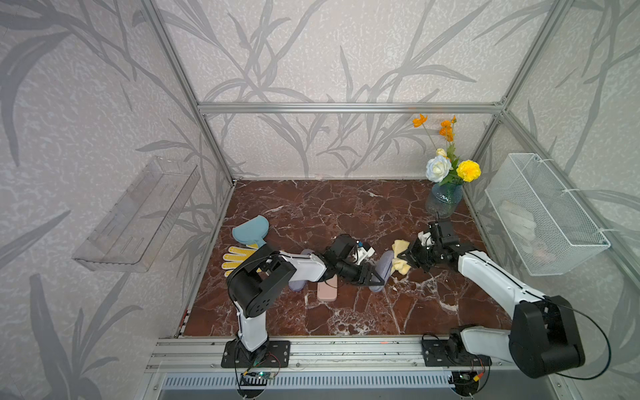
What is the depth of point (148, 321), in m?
0.740
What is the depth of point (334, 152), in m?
1.164
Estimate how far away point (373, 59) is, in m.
0.850
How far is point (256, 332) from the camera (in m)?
0.594
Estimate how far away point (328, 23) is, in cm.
76.9
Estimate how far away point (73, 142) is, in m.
0.531
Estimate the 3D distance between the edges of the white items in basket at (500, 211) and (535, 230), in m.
0.111
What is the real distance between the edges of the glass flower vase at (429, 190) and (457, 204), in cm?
12.1
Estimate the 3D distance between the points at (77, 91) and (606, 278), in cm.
133.1
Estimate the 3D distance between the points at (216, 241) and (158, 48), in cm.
69.5
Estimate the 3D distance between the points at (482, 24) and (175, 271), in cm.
131.2
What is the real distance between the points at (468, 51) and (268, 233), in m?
0.995
